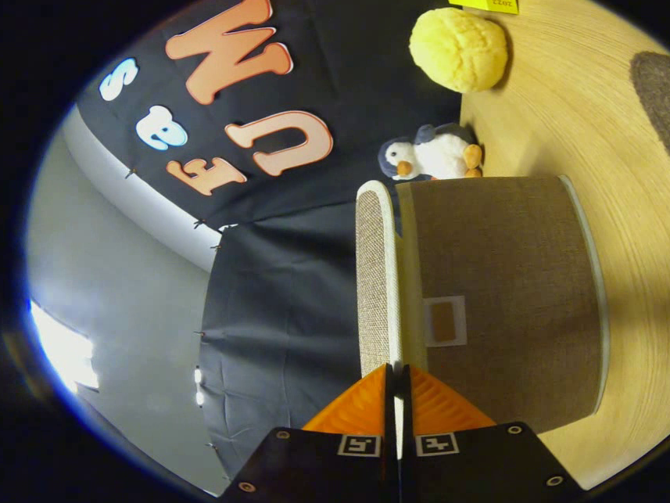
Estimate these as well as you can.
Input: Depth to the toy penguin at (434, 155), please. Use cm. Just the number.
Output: 44.1
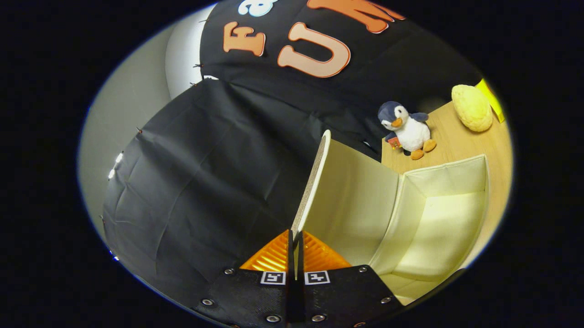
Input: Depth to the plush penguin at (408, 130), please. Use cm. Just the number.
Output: 35.8
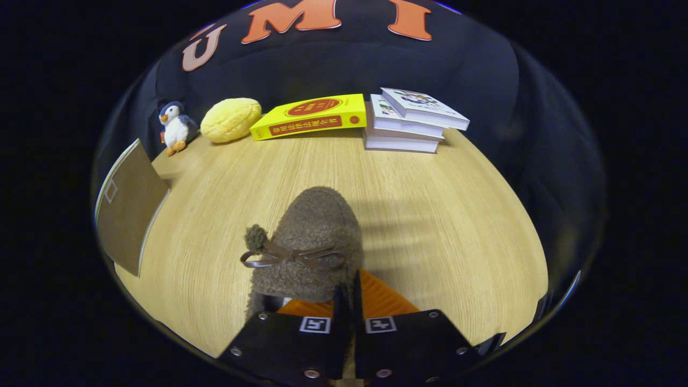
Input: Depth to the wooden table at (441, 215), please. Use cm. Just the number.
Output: 21.9
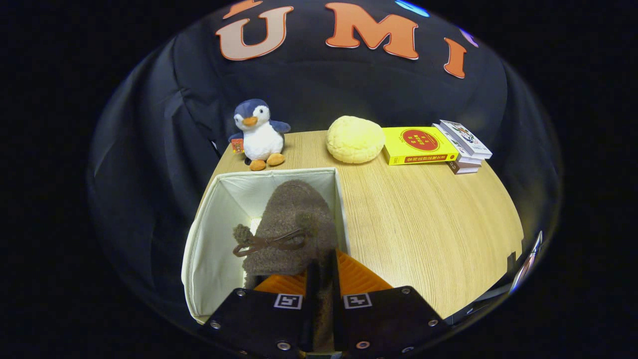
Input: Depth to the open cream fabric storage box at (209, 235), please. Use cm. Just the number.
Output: 18.4
